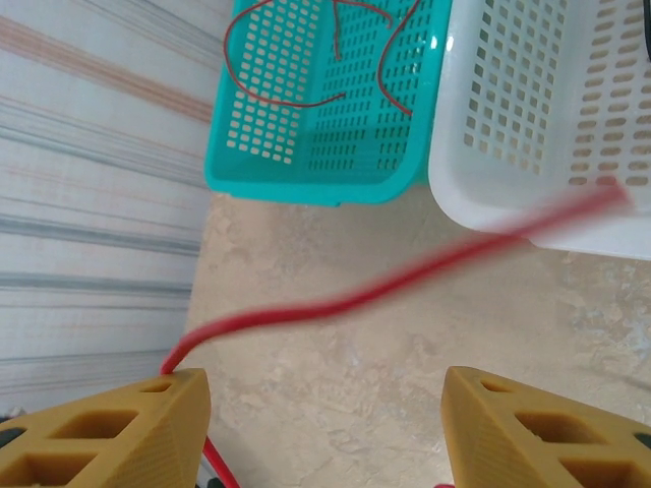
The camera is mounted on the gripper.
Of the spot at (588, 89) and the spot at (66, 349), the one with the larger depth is the spot at (66, 349).
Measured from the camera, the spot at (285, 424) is 439 millimeters away.
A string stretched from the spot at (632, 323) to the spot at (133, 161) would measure 610 millimeters.
